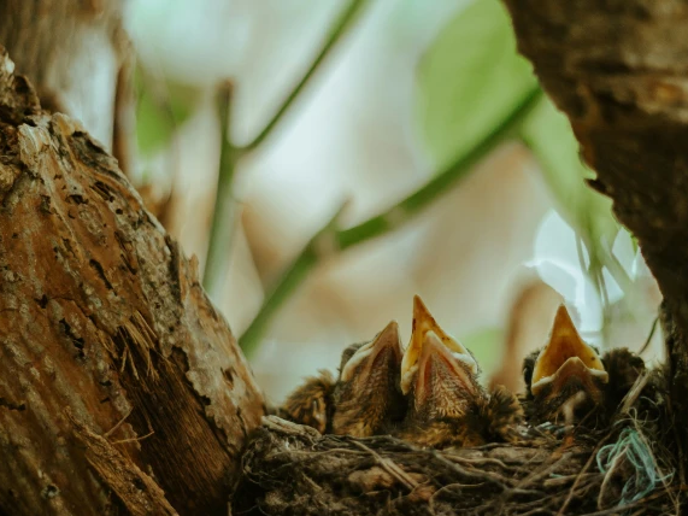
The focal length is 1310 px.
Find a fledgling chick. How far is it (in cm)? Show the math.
Pixel: (450, 392)
Edges: (415, 298), (484, 441)
Size in pixels = √((484 − 415)² + (441 − 298)²) = 159 px
True size ≈ 4.4 cm
Distance = focal length × true size / size in pixels = 1310 × 4.4 / 159 = 36.3 cm
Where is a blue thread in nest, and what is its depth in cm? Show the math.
Pixel: (636, 462)
Edges: (619, 434), (650, 492)
Size in pixels = √((650 − 619)² + (492 − 434)²) = 66 px
True size ≈ 1.5 cm
Distance = focal length × true size / size in pixels = 1310 × 1.5 / 66 = 29.8 cm
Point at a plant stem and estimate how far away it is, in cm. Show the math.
Pixel: (381, 220)
Edges: (239, 340), (540, 97)
Size in pixels = √((540 − 239)² + (340 − 97)²) = 387 px
True size ≈ 12.0 cm
Distance = focal length × true size / size in pixels = 1310 × 12.0 / 387 = 40.6 cm
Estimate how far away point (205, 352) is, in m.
0.298
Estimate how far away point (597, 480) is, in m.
0.295
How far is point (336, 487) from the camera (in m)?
0.302
